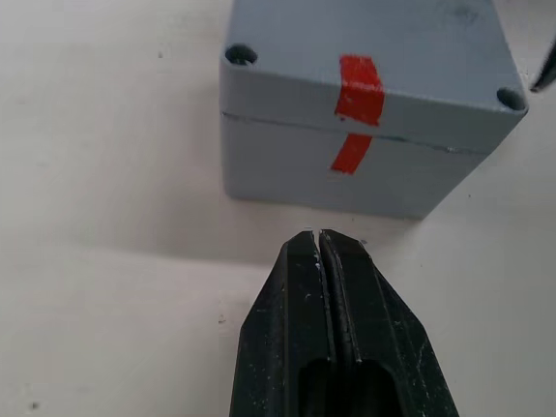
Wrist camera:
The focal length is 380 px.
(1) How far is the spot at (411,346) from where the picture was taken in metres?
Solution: Roughly 0.061 m from the viewpoint.
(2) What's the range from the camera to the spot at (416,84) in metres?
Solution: Close to 0.096 m.
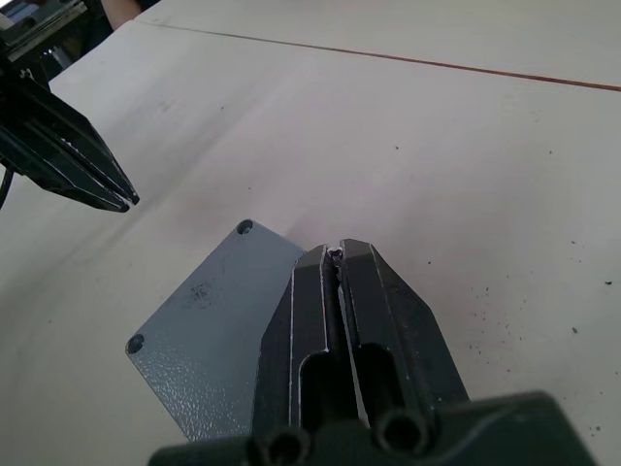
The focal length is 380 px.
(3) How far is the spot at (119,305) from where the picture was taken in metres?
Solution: Roughly 0.202 m from the viewpoint.
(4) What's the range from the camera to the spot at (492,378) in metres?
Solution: Close to 0.136 m.
